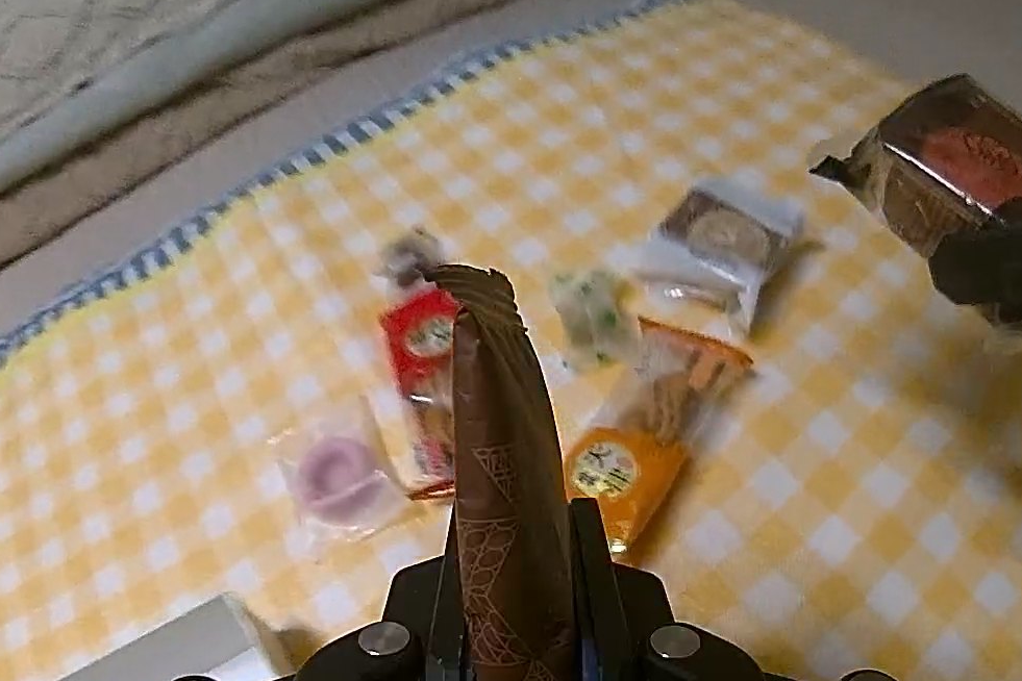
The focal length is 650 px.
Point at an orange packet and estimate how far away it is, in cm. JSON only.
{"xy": [627, 461], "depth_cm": 23.4}
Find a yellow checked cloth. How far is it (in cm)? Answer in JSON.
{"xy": [78, 480], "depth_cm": 25.8}
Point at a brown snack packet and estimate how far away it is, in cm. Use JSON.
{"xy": [512, 504], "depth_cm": 7.6}
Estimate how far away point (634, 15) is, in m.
0.49
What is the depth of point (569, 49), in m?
0.41
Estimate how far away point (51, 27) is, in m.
0.40
